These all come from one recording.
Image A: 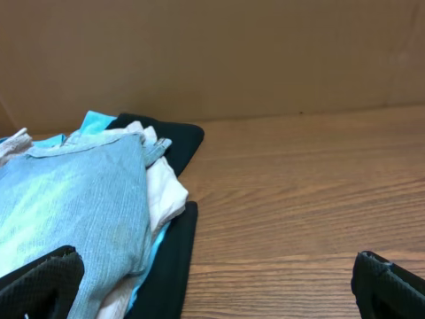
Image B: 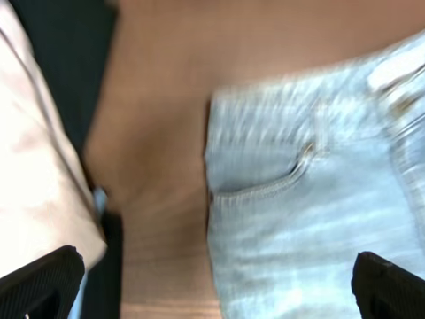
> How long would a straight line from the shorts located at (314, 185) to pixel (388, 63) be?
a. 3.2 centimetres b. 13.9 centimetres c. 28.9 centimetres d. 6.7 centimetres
b
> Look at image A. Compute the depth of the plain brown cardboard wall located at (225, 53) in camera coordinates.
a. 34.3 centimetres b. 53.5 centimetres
b
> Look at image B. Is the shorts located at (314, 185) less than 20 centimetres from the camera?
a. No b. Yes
a
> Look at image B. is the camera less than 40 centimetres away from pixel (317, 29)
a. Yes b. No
a
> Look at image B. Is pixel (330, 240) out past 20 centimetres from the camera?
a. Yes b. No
a
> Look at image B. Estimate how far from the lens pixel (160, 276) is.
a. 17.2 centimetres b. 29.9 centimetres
b
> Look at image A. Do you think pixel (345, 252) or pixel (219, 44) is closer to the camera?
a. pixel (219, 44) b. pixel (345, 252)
b
